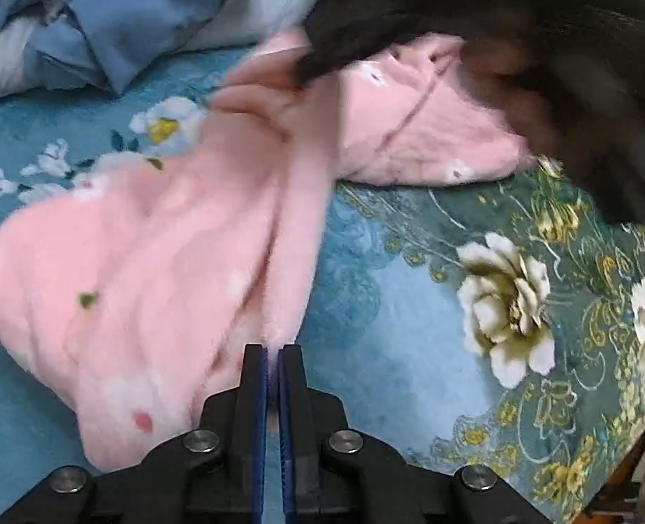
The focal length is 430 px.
The z-distance from the camera to the spot at pixel (571, 452) is 40.8 centimeters.
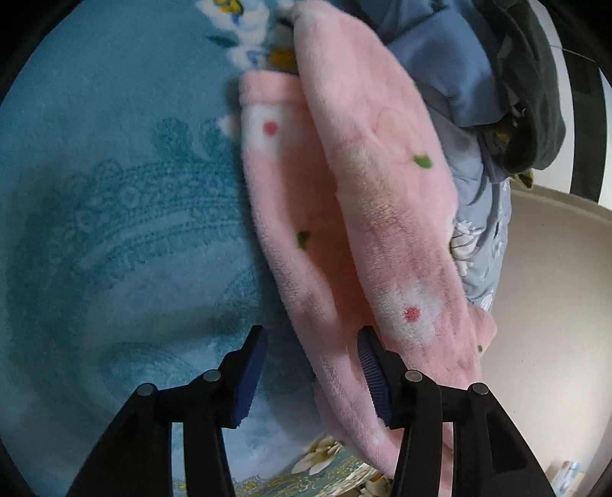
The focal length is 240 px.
The z-distance from the camera to the spot at pixel (292, 108) is 10.3 centimeters.
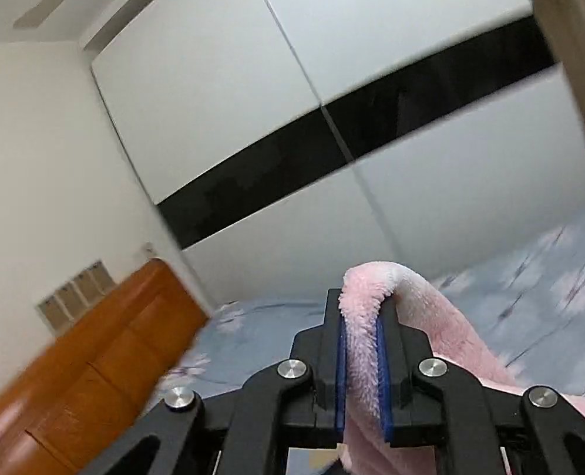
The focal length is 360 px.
The z-distance from the camera to the spot at pixel (204, 280) is 188.7 centimeters.
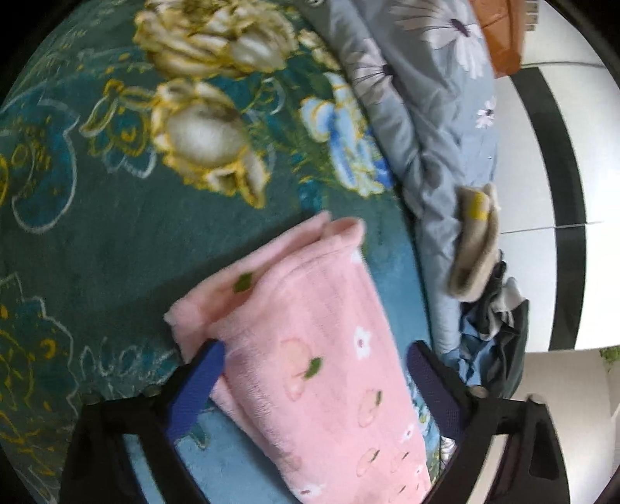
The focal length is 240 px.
The z-distance from the camera to the spot at pixel (282, 148) is 19.7 centimeters.
